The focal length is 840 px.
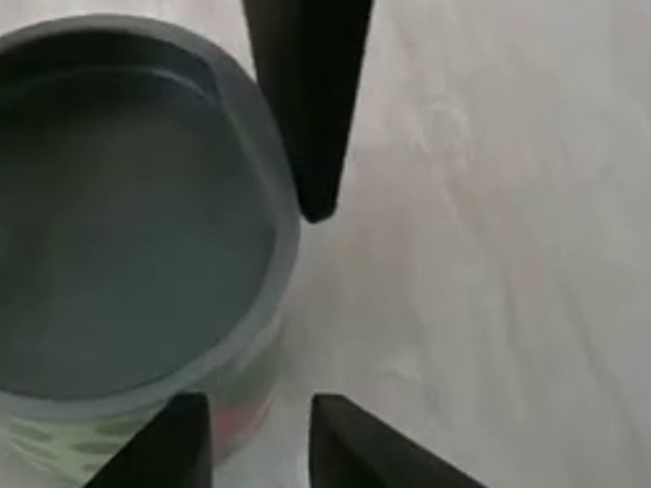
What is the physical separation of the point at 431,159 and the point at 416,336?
4.2 centimetres

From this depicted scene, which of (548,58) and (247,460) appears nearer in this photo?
(247,460)

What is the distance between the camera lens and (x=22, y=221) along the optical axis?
0.120 m

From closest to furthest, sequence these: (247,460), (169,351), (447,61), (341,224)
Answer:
(169,351) → (247,460) → (341,224) → (447,61)

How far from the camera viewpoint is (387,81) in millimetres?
198

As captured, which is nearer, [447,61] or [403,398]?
[403,398]

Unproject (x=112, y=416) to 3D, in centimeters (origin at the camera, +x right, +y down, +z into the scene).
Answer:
(-2.6, 2.1, 9.7)

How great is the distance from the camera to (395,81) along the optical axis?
198mm

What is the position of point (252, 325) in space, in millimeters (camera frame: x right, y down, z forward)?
(-9, 10, 102)

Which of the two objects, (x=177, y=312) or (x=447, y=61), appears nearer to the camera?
(x=177, y=312)

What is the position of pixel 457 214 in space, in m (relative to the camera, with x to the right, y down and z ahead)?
(0.027, -0.006, 0.183)

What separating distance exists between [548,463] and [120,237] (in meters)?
0.090

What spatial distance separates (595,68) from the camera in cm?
20.4

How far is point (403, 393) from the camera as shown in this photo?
0.537 ft

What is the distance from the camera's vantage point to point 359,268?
0.574ft

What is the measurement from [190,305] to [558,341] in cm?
8.4

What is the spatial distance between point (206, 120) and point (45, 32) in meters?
0.027

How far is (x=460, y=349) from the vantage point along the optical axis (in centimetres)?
16.9

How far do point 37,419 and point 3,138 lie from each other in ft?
0.158

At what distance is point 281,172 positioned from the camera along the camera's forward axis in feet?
0.386

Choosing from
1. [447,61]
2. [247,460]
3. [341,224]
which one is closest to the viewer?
[247,460]

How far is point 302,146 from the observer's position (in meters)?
0.116

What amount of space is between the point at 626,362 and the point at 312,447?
0.089 meters
